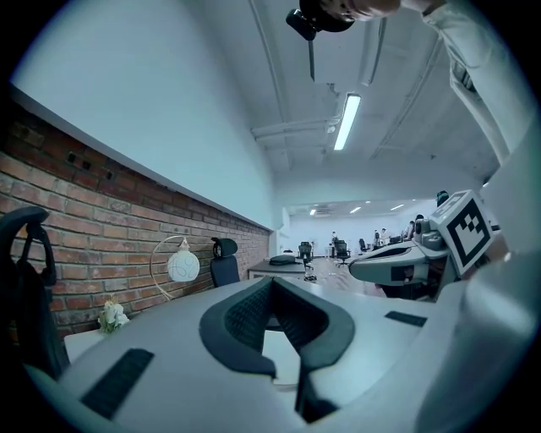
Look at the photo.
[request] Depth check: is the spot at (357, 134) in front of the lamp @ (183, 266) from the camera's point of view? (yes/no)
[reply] No.
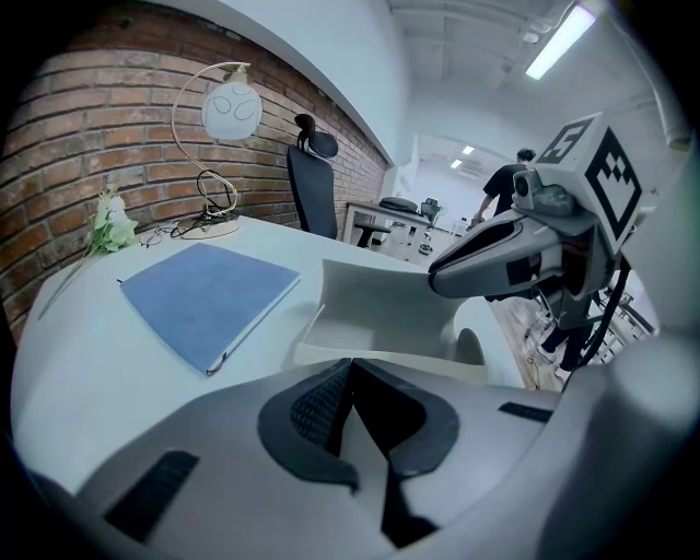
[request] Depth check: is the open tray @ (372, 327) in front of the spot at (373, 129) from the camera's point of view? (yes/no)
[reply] Yes.
